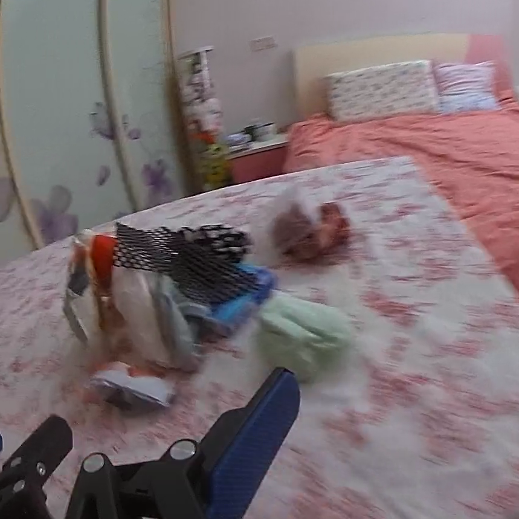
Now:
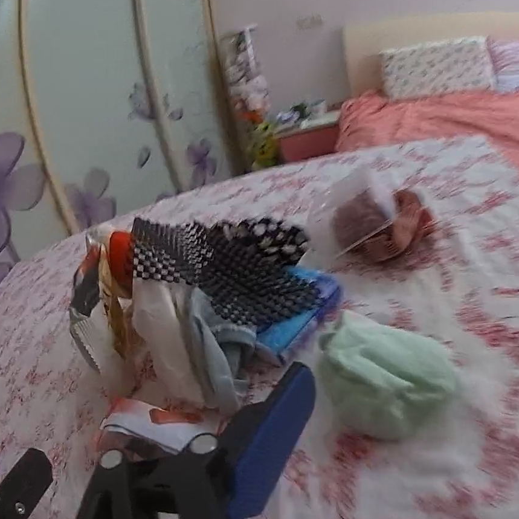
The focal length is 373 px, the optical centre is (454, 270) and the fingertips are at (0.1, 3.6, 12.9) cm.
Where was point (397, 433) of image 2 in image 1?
[307, 374]
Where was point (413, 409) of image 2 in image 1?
[319, 356]
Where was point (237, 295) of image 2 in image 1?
[196, 282]
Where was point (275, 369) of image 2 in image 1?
[223, 339]
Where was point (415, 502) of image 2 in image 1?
[318, 423]
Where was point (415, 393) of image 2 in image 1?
[319, 343]
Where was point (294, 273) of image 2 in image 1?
[239, 267]
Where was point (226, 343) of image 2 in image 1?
[188, 316]
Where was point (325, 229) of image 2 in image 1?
[265, 236]
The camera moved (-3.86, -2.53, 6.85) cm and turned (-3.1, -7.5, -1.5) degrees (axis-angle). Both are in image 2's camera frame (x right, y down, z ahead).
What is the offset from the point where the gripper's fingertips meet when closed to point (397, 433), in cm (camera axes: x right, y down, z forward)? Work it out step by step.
Same point in image 1: (307, 374)
Lens distortion: significant, but it mostly cancels in the depth
Corrected for the turn = (307, 374) rotated by (3.1, 7.5, 1.5) degrees = (360, 346)
Shift in y = 346 - 433 = -87 px
Pixels from centre = 346 - 270 = 76 px
Depth = (focal length × move down - pixels from centre × move ahead) / shift = (373 × (-2.53) - 76 × 6.85) / (-87) = (-943.69 - 520.6) / (-87) = -1464.29 / (-87) = 16.8 cm
Right of the camera ≈ -2.7 cm
Down from the camera ≈ 8.0 cm
From the fingertips = (right, down, depth) - fingertips = (-2.7, 8.0, 16.8) - (0.1, 3.6, 12.9) = (-2.8, 4.4, 3.9) cm
Would closing now pinch that exact spot? no
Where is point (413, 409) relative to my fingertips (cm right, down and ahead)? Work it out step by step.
Same point in image 1: (319, 356)
Lens distortion: significant, but it mostly cancels in the depth
Corrected for the turn = (319, 356) rotated by (3.1, 7.5, 1.5) degrees = (371, 329)
Shift in y = 329 - 409 = -80 px
Pixels from centre = 329 - 270 = 59 px
Depth = (focal length × move down - pixels from centre × move ahead) / shift = (373 × (-2.53) - 59 × 6.85) / (-80) = (-943.69 - 404.15) / (-80) = -1347.84 / (-80) = 16.8 cm
Right of the camera ≈ -1.9 cm
Down from the camera ≈ 6.7 cm
From the fingertips = (right, down, depth) - fingertips = (-1.9, 6.7, 16.8) - (0.1, 3.6, 12.9) = (-2.0, 3.1, 3.9) cm
Would closing now pinch that exact spot? no
